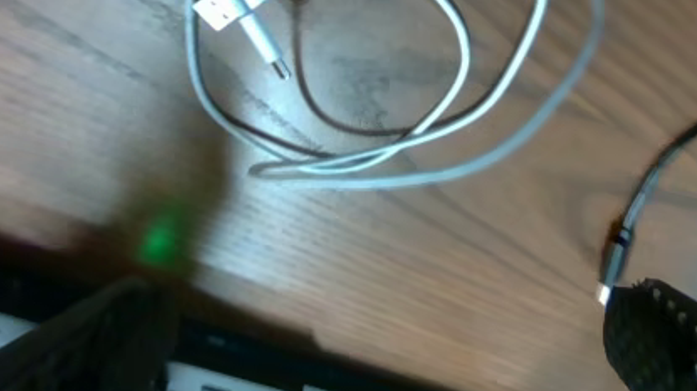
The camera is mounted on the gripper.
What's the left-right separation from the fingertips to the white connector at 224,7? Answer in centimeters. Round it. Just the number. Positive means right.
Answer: -6
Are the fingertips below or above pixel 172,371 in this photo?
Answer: above
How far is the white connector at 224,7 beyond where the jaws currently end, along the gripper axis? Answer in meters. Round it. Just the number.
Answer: 0.11
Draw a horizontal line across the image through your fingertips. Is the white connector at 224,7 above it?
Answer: yes
